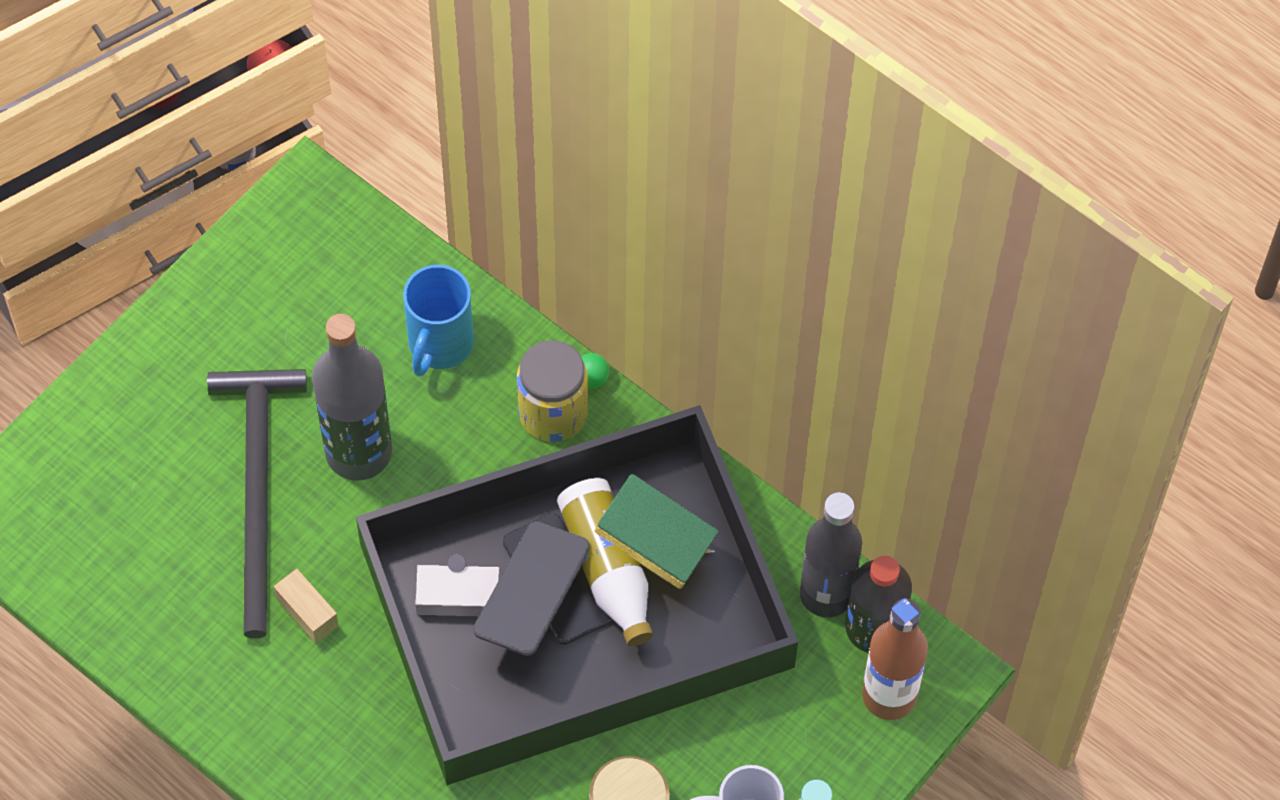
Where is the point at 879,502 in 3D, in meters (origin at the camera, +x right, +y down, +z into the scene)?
(0.298, 0.128, 4.380)

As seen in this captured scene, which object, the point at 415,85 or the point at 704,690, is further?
the point at 415,85

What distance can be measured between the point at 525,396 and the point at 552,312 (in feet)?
2.641

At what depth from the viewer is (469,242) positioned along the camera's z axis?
15.375 ft

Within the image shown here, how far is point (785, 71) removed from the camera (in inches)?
145.81

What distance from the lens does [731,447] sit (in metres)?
4.583

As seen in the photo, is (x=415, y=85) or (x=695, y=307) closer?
(x=695, y=307)

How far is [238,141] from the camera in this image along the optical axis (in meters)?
4.659

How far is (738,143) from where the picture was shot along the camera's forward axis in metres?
3.907

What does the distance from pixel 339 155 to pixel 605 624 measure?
4.496 ft

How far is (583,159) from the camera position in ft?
13.878

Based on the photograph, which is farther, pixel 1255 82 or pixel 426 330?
pixel 1255 82

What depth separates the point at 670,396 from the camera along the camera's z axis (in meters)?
4.598

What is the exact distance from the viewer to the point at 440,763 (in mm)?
3754

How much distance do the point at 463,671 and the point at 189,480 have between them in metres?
0.386

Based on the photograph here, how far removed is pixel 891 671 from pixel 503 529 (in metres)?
0.488

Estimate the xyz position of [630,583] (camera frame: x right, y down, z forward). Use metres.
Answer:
(-0.010, 0.198, 3.803)
